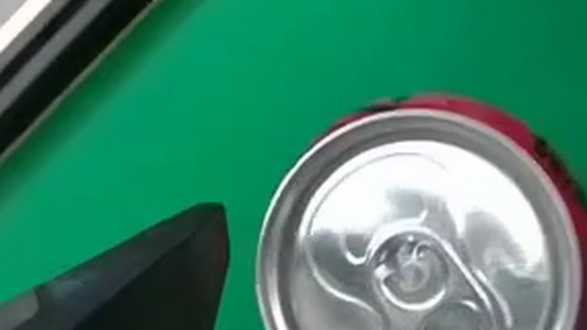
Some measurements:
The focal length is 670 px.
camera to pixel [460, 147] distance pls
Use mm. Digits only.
104
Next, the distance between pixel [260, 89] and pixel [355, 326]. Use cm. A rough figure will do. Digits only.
15
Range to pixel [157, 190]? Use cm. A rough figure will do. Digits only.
26
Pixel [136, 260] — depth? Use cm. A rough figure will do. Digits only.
9
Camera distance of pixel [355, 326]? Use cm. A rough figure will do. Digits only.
11
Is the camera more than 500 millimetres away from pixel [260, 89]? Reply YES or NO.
NO.
